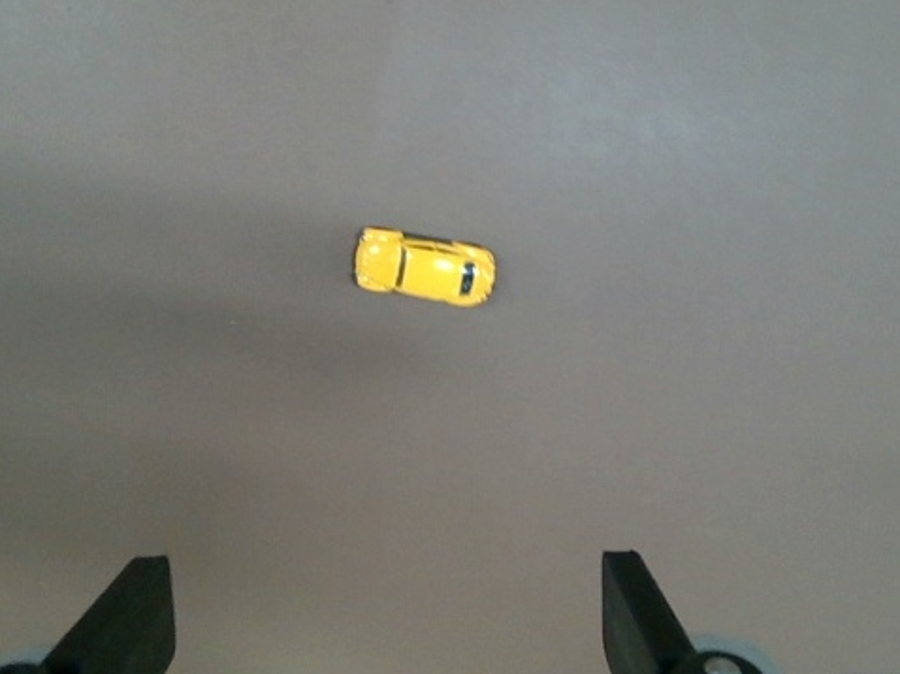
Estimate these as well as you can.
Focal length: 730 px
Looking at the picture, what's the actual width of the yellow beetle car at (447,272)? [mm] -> 45 millimetres.
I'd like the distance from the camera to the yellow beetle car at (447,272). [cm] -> 53.1 centimetres.
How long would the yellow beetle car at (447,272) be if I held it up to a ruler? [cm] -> 10.3 centimetres.
